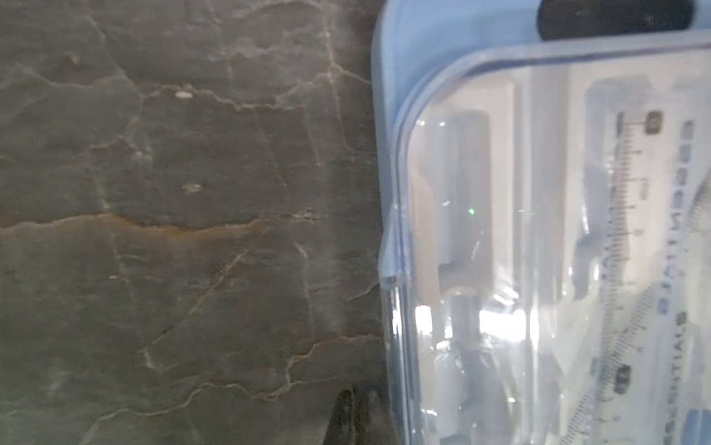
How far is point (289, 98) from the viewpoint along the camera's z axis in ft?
0.268

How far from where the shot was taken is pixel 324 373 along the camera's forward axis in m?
0.099

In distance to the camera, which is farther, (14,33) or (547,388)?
(547,388)

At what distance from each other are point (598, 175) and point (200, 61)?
8.8 cm

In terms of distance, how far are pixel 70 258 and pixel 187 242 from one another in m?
0.024

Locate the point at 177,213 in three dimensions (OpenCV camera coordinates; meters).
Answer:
(-0.040, -0.002, 0.084)

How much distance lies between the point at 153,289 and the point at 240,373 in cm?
2.8

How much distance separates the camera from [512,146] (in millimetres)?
76

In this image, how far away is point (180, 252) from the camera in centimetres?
8.6

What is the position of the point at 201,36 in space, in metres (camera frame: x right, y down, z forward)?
(-0.032, -0.036, 0.076)

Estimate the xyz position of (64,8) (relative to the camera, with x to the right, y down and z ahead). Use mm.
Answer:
(-57, -39, 71)

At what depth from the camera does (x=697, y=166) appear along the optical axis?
8.4 centimetres

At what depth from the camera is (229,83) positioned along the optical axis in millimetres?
79

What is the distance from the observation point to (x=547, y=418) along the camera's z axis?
0.095 meters

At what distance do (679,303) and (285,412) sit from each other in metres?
0.102

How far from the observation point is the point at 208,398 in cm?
9.5

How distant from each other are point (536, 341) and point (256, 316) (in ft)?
0.219

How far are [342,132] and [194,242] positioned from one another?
0.041 m

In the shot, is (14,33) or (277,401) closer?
(14,33)

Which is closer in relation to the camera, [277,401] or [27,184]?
[27,184]

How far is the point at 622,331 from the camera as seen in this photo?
0.300 ft
